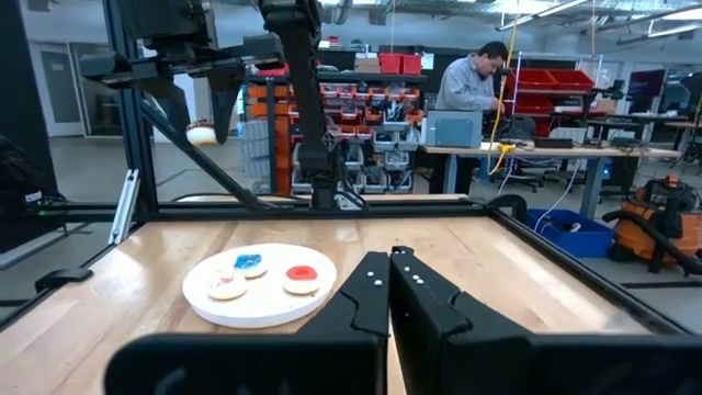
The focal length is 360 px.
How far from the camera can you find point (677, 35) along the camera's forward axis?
4553 mm

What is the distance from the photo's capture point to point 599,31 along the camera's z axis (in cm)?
461.2

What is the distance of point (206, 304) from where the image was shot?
409 millimetres

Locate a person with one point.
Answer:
(472, 81)

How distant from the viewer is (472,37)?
468.3 cm

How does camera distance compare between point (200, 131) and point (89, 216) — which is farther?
point (89, 216)

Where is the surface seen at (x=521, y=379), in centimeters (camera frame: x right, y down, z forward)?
(1.8, 1.9, 3.7)

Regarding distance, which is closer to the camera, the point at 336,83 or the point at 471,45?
the point at 336,83

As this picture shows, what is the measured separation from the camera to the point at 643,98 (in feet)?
13.031

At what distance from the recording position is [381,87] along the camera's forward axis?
8.036 ft

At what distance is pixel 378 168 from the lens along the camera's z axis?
2.383 m

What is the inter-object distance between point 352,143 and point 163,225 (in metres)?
1.768

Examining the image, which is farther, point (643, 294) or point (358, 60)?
point (358, 60)

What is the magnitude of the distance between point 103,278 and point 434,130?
1897mm

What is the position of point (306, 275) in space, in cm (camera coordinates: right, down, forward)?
(-6.0, 9.9, 46.0)

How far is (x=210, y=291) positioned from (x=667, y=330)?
52.8cm

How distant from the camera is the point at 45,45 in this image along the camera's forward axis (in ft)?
14.010

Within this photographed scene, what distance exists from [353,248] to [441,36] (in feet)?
15.624
